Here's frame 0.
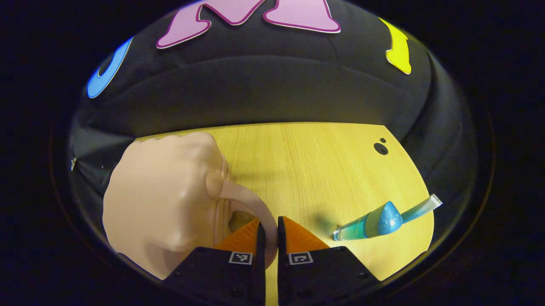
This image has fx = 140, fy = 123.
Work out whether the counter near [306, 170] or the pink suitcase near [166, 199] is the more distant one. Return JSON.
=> {"value": "counter"}
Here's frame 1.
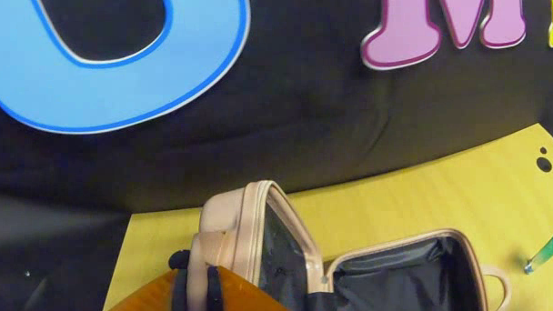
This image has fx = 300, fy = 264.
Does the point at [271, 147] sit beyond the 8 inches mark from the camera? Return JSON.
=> {"value": true}
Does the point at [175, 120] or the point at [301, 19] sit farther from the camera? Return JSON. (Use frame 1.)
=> {"value": "point at [175, 120]"}
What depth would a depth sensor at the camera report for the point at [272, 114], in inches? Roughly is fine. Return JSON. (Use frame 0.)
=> {"value_in": 14}
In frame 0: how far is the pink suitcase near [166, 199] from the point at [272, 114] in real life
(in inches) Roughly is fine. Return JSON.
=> {"value_in": 13}
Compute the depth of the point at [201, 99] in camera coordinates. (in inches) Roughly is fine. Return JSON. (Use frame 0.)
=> {"value_in": 11}
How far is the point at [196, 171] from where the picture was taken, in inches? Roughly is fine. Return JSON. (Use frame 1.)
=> {"value_in": 16}
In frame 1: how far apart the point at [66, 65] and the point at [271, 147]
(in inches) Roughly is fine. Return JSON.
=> {"value_in": 11}
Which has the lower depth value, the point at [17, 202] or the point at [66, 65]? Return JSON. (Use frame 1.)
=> {"value": "point at [66, 65]"}
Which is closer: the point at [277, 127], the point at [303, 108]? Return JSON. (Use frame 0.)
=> {"value": "point at [303, 108]"}
